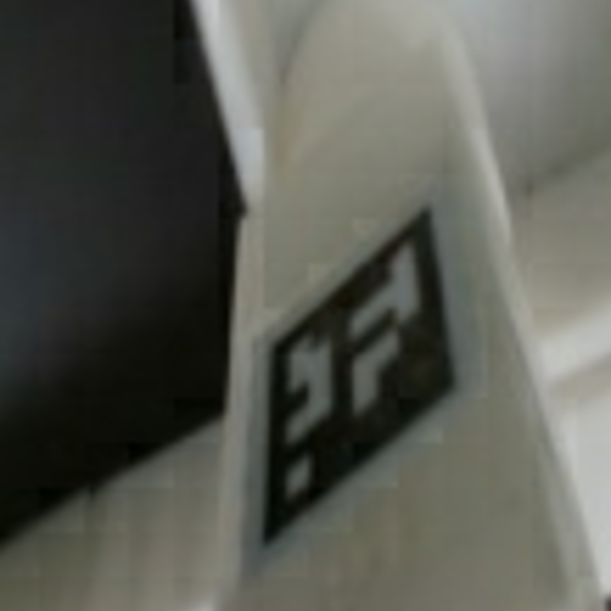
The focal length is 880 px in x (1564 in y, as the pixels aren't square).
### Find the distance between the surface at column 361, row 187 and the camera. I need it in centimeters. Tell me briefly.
The surface at column 361, row 187 sits about 10.6 centimeters away.

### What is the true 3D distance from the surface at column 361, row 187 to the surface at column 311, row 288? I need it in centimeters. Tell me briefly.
Roughly 1.1 centimeters.

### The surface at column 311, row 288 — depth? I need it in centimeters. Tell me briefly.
It's roughly 10.1 centimeters from the lens.

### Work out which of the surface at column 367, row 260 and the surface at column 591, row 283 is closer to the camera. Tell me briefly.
It's the surface at column 367, row 260.

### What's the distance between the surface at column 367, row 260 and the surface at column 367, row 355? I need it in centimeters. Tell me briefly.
About 1.1 centimeters, straight-line.

